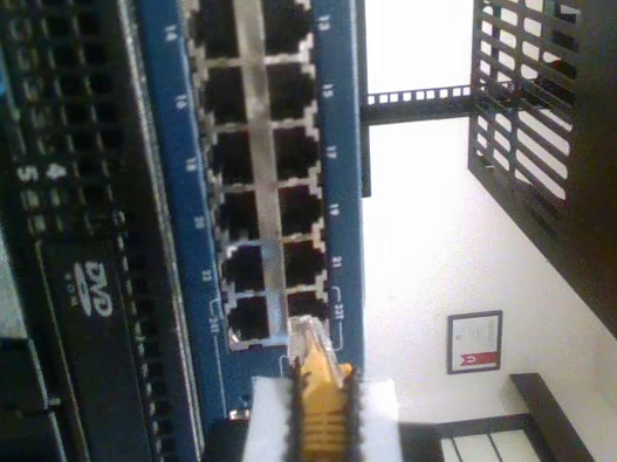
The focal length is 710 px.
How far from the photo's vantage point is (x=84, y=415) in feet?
0.56

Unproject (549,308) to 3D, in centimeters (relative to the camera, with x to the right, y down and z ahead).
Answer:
(179.2, 57.5, 525.8)

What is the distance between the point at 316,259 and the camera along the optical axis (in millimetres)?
175

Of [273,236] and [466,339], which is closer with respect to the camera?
[273,236]

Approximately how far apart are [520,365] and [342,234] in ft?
18.95

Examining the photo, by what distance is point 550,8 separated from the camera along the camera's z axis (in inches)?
16.75

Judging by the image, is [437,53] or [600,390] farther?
[600,390]

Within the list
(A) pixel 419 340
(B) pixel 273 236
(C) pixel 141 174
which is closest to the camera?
(C) pixel 141 174

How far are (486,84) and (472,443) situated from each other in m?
5.15

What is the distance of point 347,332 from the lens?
0.600 ft

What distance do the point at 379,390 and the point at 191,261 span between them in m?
0.06

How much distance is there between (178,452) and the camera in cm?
17.9

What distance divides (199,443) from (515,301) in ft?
17.22

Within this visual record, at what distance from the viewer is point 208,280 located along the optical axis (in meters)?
0.17

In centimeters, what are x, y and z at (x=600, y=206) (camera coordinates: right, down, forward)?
(15.6, -1.3, 37.8)

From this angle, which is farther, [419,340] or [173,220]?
[419,340]

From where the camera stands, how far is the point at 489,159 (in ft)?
1.91

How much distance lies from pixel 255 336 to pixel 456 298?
504.5 cm

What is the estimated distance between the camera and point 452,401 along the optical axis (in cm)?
573.6

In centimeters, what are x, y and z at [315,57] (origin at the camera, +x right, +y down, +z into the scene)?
(0.2, -3.7, 15.3)

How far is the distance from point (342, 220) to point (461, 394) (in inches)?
229.60

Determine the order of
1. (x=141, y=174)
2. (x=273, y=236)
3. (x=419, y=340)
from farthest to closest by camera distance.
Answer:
1. (x=419, y=340)
2. (x=273, y=236)
3. (x=141, y=174)

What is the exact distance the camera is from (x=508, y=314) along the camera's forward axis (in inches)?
206.52
